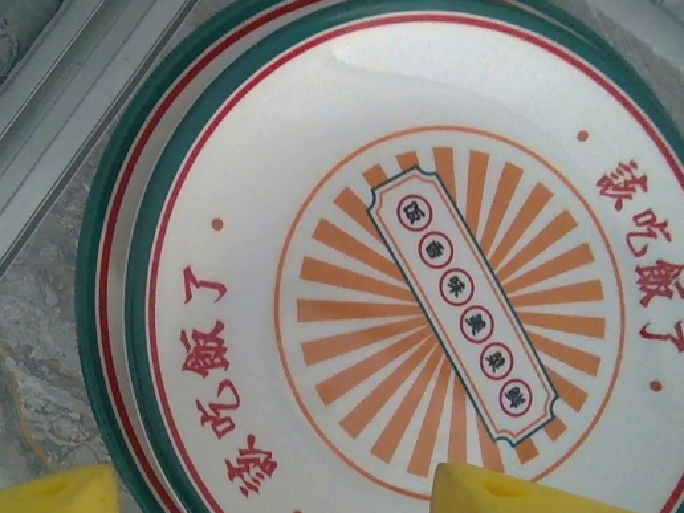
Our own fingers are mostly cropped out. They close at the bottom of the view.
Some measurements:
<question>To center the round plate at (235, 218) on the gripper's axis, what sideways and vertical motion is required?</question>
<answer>left 1.1 centimetres, up 3.0 centimetres</answer>
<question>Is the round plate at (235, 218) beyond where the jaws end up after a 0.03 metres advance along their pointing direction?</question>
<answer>yes</answer>
